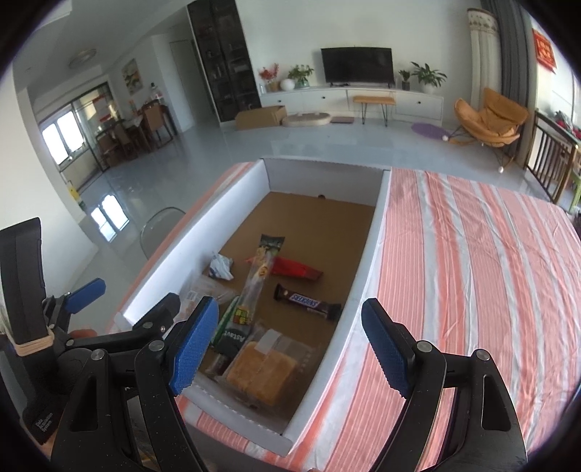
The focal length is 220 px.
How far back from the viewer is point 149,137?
10.116 ft

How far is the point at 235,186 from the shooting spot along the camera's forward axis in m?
0.452

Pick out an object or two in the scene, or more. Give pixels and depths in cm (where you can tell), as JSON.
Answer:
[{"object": "long clear-and-black Astavt packet", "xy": [254, 290]}, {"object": "orange-and-white striped cloth", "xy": [472, 272], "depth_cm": 32.2}, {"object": "white-walled cardboard box", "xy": [367, 261], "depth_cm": 26.7}, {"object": "red packet", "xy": [296, 269], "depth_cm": 37.4}, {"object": "white-blue packet", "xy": [220, 268], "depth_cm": 38.6}, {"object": "wrapped cake", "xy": [263, 374], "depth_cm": 23.2}]

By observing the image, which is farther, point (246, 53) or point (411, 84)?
point (246, 53)

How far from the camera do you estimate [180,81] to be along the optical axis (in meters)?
3.100

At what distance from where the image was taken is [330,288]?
0.356 m

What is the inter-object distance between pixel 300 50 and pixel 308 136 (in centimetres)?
133.5

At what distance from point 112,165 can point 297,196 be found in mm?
4696

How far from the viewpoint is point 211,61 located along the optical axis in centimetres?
237.4

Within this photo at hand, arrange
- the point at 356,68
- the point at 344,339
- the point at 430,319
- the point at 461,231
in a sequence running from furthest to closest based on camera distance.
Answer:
the point at 356,68
the point at 461,231
the point at 430,319
the point at 344,339

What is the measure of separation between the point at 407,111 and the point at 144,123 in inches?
159.25

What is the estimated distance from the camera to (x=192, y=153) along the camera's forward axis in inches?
104.82

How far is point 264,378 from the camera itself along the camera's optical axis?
0.750ft

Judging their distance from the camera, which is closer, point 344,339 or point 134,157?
point 344,339

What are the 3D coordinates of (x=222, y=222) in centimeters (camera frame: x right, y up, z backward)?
(-13.2, 3.8, -43.8)

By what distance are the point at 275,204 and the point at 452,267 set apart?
41.7 cm

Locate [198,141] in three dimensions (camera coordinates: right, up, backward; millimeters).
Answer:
(-1372, 1512, -2969)

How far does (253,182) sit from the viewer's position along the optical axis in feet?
1.648
